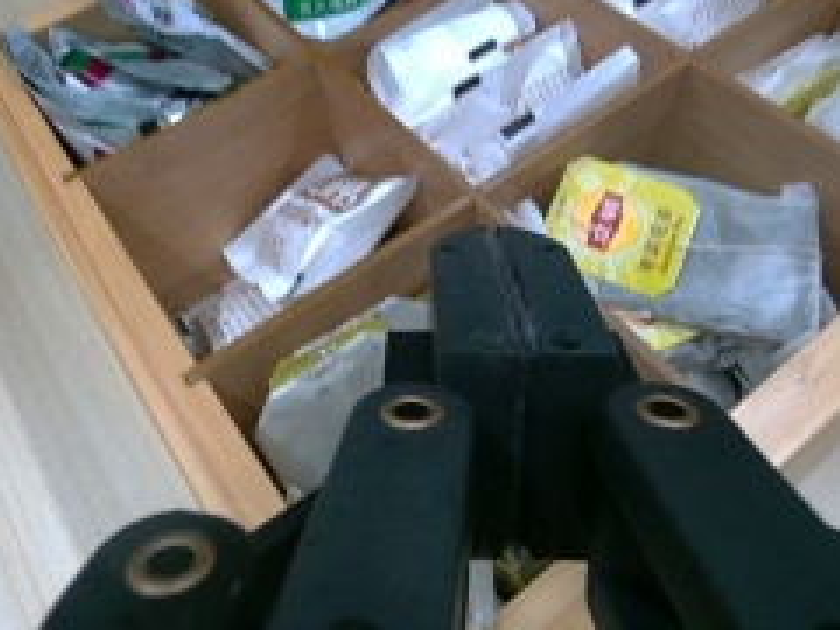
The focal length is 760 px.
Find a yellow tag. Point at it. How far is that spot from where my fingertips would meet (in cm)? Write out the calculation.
Where the fingertips would meet: at (485, 281), depth: about 11.2 cm
Yellow tag: at (621, 218), depth: about 17.6 cm
Forward = object depth - fingertip depth = 17.6 - 11.2 = 6.4 cm
Right of the fingertips: about 3.6 cm
Down from the fingertips: about -1.1 cm
Straight-line distance = sqrt(forward^2 + right^2 + down^2) = sqrt(6.4^2 + 3.6^2 + (-1.1)^2) = 7.4 cm
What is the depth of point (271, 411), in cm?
15.3
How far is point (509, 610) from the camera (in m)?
0.105
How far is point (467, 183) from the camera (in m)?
0.170
